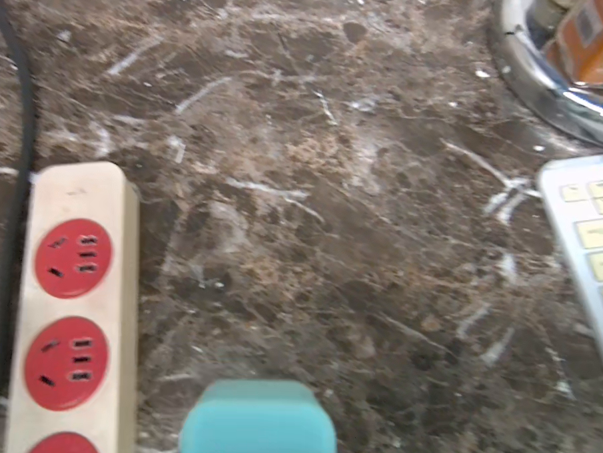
Of the two, the point at (545, 21) and the point at (37, 201), the one nearest the camera is the point at (37, 201).
The range from the camera to the point at (556, 15) is 29.1cm.
The real-world distance between the point at (545, 21) and the point at (467, 113) is approximately 7.0cm.
The point at (290, 52) has a depth from the camera of 29.6cm.
